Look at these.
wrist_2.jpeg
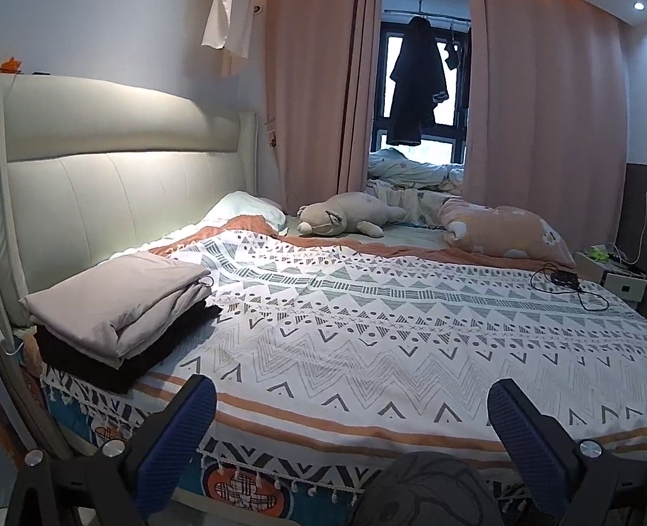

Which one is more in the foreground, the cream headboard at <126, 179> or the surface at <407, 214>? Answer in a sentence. Of the cream headboard at <126, 179> and the surface at <407, 214>, the one in front from the camera's view is the cream headboard at <126, 179>.
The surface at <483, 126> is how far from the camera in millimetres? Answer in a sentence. The surface at <483, 126> lies at roughly 1616 mm from the camera.
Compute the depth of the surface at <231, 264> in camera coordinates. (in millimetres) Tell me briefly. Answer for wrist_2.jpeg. The surface at <231, 264> sits 969 mm from the camera.
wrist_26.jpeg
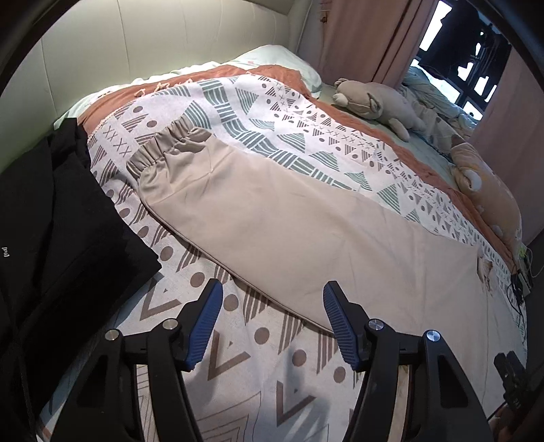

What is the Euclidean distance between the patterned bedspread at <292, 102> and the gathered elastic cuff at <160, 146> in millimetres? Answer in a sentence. The Euclidean distance from the patterned bedspread at <292, 102> to the gathered elastic cuff at <160, 146> measures 429 mm.
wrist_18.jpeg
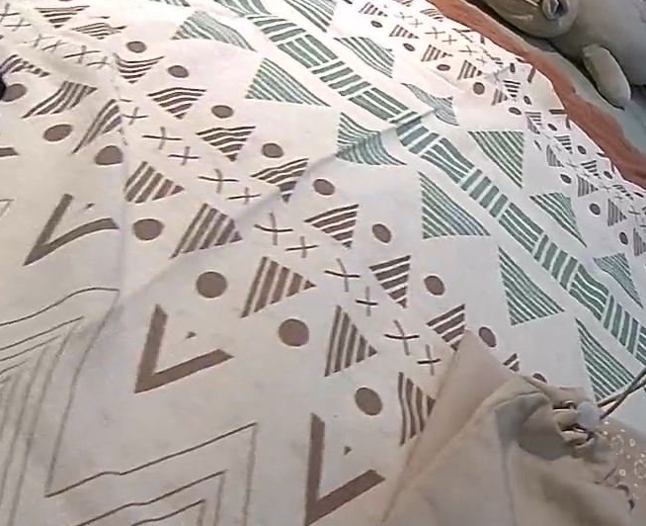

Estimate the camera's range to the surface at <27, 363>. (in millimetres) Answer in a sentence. From the lens, the surface at <27, 363> is about 194 mm away.
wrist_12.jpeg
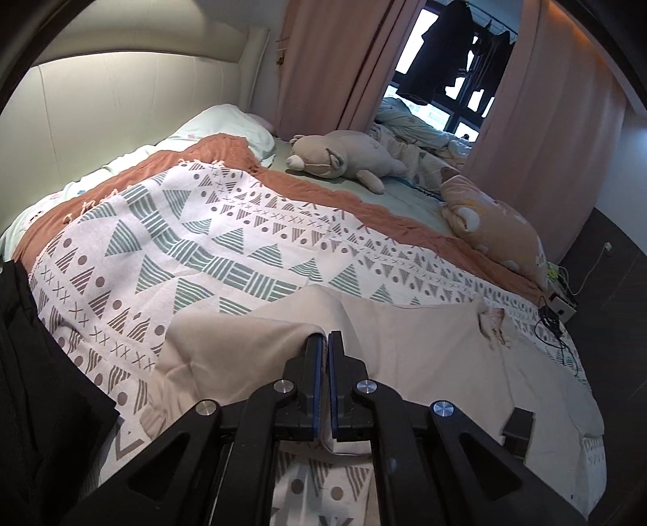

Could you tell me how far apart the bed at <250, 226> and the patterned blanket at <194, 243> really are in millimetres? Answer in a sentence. The real-world distance between the bed at <250, 226> and the patterned blanket at <194, 243> is approximately 129 mm.
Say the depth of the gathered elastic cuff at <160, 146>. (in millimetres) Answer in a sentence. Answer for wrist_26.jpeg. The camera is separated from the gathered elastic cuff at <160, 146> by 240 mm.
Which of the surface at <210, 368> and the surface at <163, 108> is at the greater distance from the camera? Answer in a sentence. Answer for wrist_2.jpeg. As for the surface at <210, 368> and the surface at <163, 108>, the farther away is the surface at <163, 108>.
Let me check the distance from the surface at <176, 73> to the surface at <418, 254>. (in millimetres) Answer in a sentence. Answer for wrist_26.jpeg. Measured in 3D, the distance from the surface at <176, 73> to the surface at <418, 254> is 712 mm.
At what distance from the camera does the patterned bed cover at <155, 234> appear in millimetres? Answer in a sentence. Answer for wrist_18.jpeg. In camera coordinates, the patterned bed cover at <155, 234> has a depth of 275 mm.
